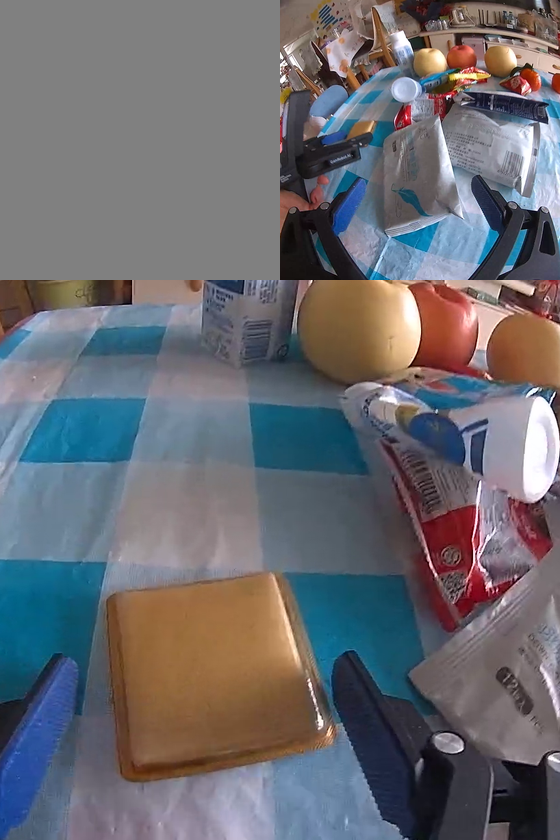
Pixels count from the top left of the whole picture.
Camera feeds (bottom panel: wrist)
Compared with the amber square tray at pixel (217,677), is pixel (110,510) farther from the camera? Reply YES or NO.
YES
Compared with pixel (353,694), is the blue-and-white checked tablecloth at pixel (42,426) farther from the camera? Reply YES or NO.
YES
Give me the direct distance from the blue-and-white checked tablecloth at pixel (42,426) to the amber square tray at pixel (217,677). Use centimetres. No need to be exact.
about 16 centimetres
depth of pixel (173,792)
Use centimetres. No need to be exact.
about 10 centimetres
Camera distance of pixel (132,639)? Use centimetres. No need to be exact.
about 12 centimetres
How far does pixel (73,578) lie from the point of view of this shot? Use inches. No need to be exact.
about 5 inches
